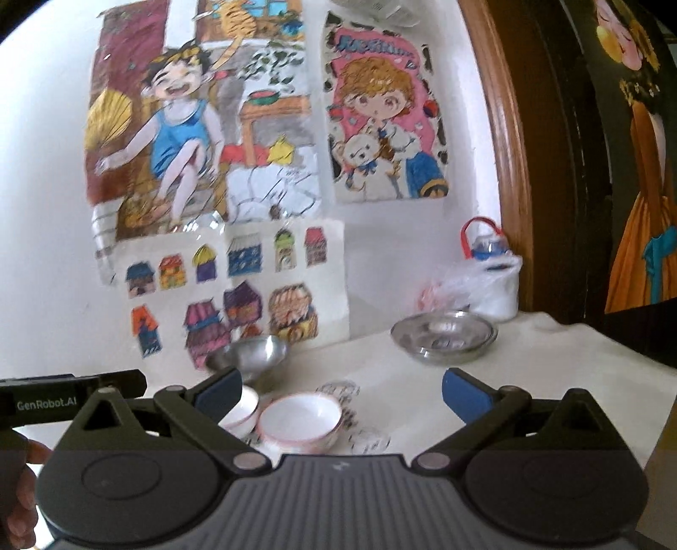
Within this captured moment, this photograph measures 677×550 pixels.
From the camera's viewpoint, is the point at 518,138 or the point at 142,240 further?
the point at 518,138

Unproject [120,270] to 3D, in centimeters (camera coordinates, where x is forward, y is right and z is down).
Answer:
(38.4, -33.3, -3.6)

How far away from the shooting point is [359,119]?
494 mm

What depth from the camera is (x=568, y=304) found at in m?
0.63

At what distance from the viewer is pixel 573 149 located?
54.1 centimetres

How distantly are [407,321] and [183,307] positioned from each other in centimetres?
36.6

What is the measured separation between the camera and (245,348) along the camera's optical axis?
17.70 inches

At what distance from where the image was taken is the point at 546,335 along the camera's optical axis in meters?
0.44

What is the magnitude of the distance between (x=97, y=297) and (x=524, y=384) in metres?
0.62

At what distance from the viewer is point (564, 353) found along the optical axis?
14.95 inches

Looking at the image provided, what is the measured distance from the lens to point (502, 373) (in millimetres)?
376

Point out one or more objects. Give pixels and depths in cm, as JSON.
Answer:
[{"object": "white table", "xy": [549, 380], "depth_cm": 33.3}, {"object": "shallow steel plate", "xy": [442, 336], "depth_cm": 49.5}]

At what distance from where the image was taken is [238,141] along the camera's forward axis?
42.2 cm

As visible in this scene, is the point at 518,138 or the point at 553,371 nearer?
the point at 553,371

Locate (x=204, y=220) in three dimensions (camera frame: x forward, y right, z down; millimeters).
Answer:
(426, -206, -110)

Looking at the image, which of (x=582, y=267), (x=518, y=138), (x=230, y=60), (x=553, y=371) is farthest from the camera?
(x=582, y=267)

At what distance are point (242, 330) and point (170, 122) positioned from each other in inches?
13.75

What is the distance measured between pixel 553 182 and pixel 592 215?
0.18 m
